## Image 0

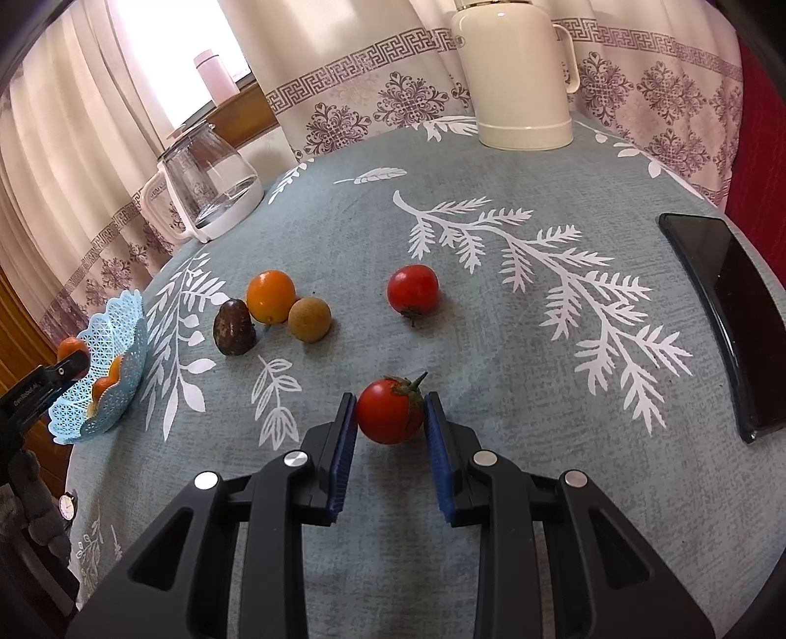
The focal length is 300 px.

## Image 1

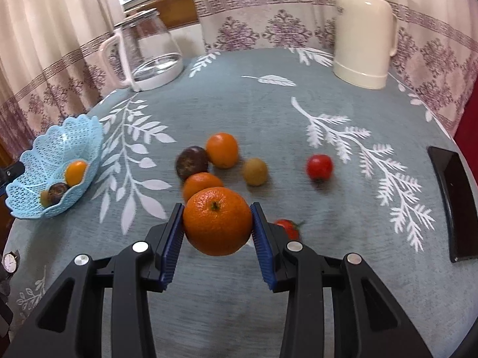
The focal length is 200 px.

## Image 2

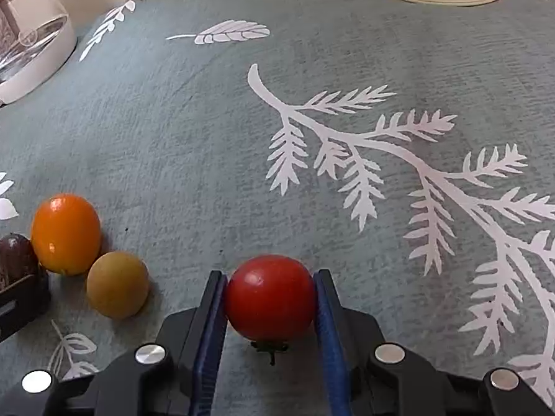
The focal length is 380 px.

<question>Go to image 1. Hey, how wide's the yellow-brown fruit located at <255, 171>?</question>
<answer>26mm.</answer>
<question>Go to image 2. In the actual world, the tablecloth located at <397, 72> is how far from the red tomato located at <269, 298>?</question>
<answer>156mm.</answer>
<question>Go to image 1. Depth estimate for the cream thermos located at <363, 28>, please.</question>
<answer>230mm.</answer>
